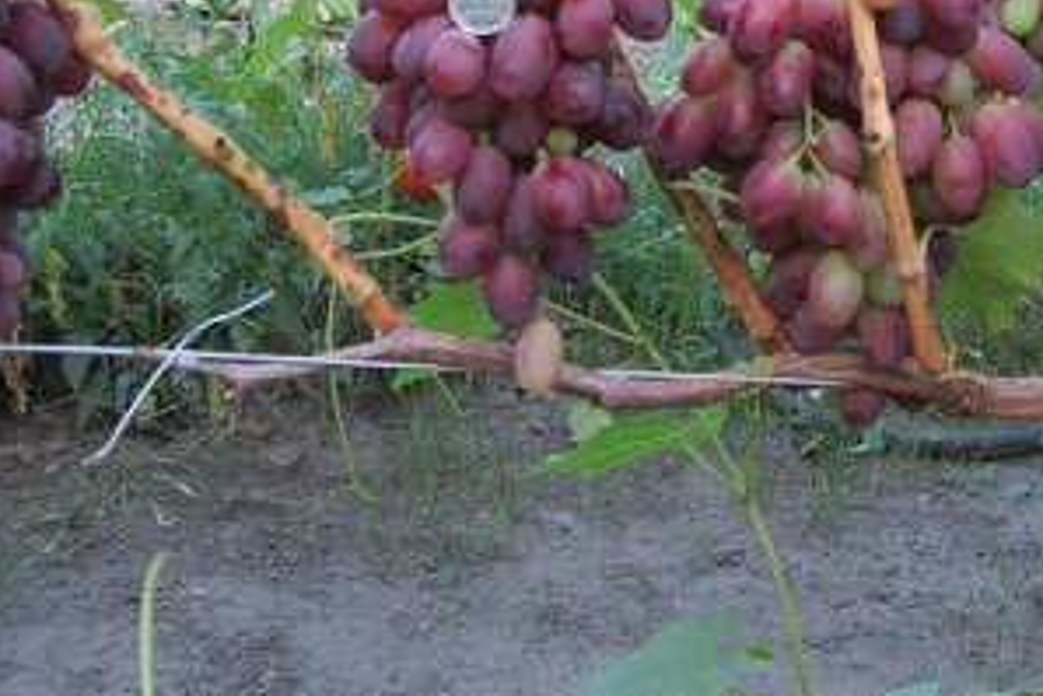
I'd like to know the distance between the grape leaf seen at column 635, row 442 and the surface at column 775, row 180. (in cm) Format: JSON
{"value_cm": 26.0}

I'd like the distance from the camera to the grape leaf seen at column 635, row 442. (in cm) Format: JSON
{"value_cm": 135.1}

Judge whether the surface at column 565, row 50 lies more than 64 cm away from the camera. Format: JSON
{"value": true}

